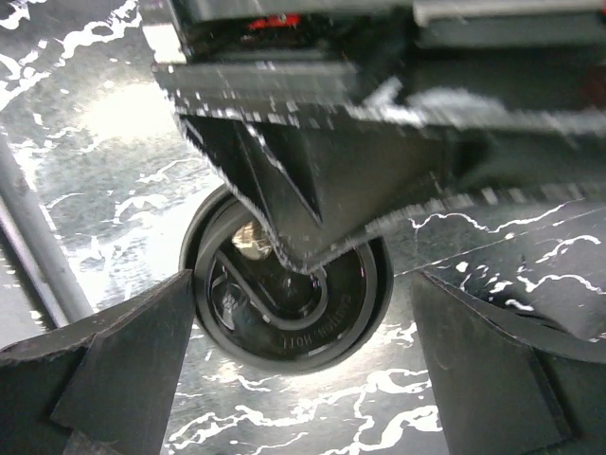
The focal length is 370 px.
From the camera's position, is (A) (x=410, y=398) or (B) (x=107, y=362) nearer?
(B) (x=107, y=362)

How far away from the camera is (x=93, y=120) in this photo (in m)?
0.240

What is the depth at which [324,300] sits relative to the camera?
5.75 inches

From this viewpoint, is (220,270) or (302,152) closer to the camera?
(302,152)

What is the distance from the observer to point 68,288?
0.886ft

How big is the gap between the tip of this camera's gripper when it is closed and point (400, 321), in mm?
136

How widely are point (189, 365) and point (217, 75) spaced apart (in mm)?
254

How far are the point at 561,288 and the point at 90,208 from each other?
0.326 m

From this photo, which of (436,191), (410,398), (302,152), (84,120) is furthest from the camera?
(410,398)

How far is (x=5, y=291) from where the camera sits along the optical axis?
0.881 feet

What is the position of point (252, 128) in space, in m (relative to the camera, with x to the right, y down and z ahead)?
(-0.012, -0.023, 0.082)

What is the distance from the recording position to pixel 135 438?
96mm

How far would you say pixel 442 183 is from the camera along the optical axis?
0.068 meters

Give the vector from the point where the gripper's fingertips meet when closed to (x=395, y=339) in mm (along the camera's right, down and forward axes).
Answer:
(65, 57, 113)

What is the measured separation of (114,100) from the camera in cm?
23.6

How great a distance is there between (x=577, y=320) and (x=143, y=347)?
0.912 ft

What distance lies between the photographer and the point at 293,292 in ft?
0.482

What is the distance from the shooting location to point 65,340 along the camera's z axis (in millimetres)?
80

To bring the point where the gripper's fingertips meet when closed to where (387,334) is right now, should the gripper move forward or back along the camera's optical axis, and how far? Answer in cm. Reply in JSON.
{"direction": "forward", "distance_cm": 11.3}

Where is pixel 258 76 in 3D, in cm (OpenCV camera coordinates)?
(-0.8, -2.7, 6.4)

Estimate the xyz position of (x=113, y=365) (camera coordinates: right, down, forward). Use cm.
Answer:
(-4.5, 3.1, 8.6)

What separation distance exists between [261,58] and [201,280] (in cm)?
9.5

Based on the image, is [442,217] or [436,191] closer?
[436,191]

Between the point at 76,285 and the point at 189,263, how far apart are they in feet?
0.580

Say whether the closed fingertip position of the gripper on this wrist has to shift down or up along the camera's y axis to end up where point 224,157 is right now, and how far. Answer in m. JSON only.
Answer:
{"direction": "up", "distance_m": 0.039}

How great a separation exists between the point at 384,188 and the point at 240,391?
243mm

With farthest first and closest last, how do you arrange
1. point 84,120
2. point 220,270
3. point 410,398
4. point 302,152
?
point 410,398, point 84,120, point 220,270, point 302,152
